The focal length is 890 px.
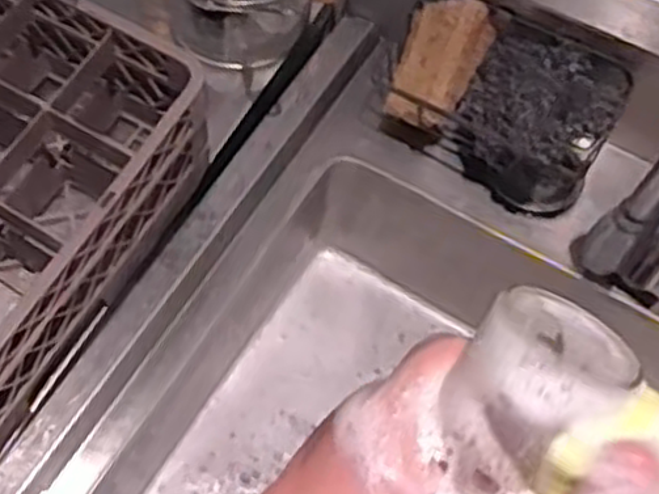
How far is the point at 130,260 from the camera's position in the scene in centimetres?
77.7

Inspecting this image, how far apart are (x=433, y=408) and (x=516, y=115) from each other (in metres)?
0.441

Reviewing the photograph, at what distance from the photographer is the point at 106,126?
33.71 inches

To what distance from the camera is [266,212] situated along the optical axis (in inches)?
33.08

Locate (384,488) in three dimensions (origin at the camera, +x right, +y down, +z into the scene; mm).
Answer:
(21, 101, 386)

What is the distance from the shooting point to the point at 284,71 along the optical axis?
94.4 cm

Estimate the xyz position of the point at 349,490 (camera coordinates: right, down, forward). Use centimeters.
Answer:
(0.7, 10.3, 38.7)

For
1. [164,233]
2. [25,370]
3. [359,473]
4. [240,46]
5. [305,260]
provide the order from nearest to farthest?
[359,473] → [25,370] → [164,233] → [240,46] → [305,260]

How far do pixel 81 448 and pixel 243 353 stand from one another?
0.961ft

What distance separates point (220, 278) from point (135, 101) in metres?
0.203

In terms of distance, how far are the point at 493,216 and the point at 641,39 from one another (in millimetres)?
199

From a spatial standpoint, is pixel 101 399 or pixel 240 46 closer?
pixel 101 399

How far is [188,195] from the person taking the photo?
831 millimetres

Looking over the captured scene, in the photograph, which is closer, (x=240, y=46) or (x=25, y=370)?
(x=25, y=370)

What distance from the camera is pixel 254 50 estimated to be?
929mm

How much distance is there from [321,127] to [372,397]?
1.695 ft

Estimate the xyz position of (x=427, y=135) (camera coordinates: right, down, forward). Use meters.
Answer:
(0.091, -0.108, 0.887)

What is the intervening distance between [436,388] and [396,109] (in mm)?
478

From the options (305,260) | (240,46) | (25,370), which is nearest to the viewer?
(25,370)

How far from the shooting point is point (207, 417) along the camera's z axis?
3.162ft

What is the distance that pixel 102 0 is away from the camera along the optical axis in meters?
1.173

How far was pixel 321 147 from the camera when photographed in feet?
2.890

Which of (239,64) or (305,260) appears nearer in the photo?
(239,64)
